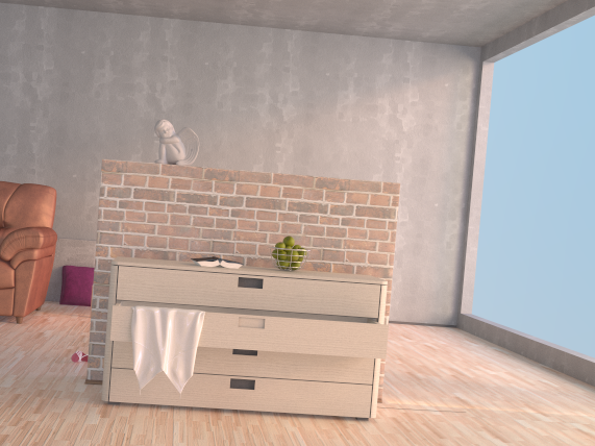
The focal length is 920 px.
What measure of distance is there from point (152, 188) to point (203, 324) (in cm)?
90

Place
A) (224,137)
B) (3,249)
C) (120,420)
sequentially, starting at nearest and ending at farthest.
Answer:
(120,420), (3,249), (224,137)

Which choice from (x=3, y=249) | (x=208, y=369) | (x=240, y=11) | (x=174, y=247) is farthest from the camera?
(x=240, y=11)

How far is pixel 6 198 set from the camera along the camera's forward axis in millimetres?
6774

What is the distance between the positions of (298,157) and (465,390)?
3.50 meters

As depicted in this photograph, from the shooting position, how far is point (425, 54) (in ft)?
26.9

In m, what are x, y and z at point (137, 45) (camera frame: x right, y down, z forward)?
(-1.37, -1.51, 7.87)

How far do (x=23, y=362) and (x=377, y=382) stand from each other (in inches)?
74.7

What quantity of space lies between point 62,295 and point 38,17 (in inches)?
93.2

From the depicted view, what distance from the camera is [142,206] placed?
4293 mm

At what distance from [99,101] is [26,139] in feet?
2.28

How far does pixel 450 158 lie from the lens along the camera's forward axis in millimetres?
8232

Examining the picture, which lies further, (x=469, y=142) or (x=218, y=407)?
(x=469, y=142)

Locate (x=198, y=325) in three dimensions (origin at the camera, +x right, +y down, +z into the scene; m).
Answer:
(-0.39, 0.41, 3.66)

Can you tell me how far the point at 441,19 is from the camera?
726cm

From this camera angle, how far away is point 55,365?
4.68 meters

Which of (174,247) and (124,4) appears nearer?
(174,247)

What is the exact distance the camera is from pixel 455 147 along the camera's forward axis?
8233 millimetres

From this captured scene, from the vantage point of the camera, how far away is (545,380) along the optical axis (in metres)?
5.59

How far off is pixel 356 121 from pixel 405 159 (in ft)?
1.79

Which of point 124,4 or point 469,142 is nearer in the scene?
point 124,4

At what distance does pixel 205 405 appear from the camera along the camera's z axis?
3.89m

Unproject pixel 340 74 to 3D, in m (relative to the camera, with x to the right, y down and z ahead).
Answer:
(0.37, -1.28, 8.09)
